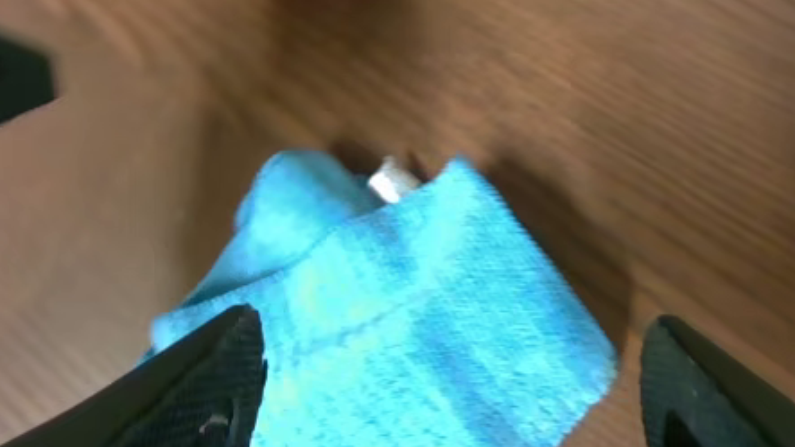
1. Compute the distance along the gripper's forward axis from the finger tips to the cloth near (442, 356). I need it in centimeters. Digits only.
9.0
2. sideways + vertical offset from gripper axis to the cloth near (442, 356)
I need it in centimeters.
left by 0.3, down by 8.8
